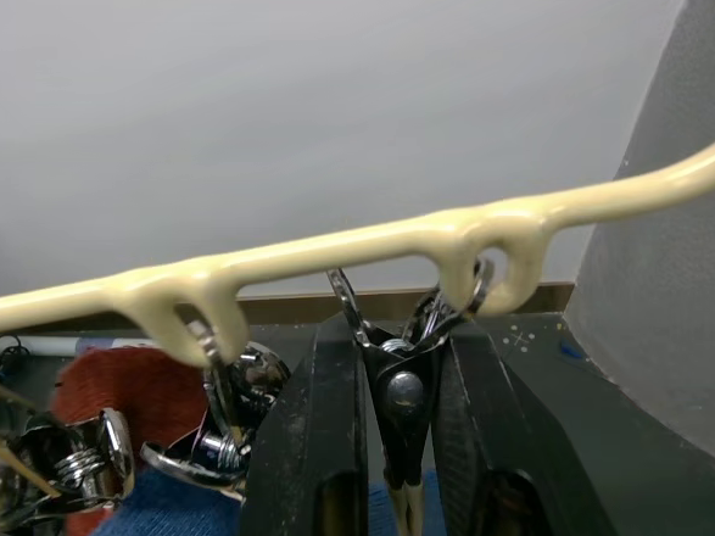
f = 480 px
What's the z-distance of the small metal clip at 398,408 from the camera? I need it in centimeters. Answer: Roughly 8.0 centimeters.
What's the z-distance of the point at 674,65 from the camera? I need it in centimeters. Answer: Roughly 67.8 centimeters.
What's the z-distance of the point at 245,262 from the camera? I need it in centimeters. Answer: Roughly 6.9 centimeters.
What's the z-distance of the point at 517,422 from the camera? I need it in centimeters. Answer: Roughly 6.5 centimeters.
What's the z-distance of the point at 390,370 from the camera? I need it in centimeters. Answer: Roughly 8.0 centimeters.
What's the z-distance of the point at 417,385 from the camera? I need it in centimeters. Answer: Roughly 8.0 centimeters.
